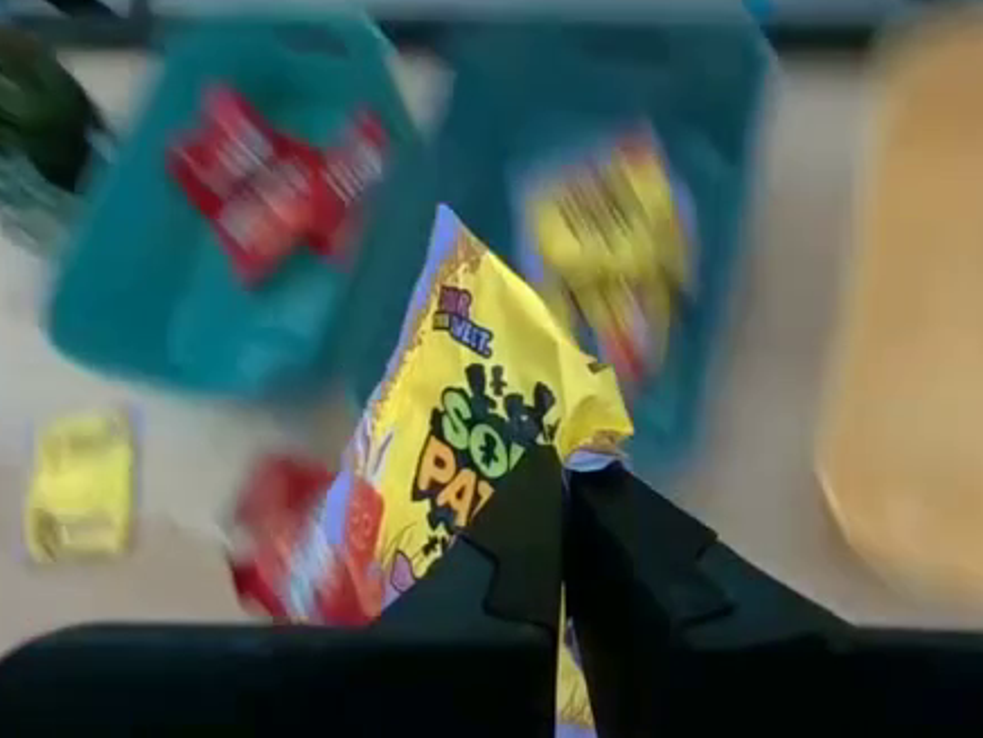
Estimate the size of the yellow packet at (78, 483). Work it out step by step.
Actual size ≈ 8.2 cm
Edge pixels: (78, 414), (78, 556)
Apparent size = 556 - 414 = 142 px
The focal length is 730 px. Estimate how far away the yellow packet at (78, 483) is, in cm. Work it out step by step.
Distance = focal length · actual size / apparent size = 730 · 8.2 / 142 = 42.2 cm
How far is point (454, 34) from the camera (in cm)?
42.4
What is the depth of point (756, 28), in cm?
29.2
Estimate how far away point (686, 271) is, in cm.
32.8
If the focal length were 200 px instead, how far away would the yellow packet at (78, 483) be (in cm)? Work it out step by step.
Distance = focal length · actual size / apparent size = 200 · 8.2 / 142 = 11.5 cm
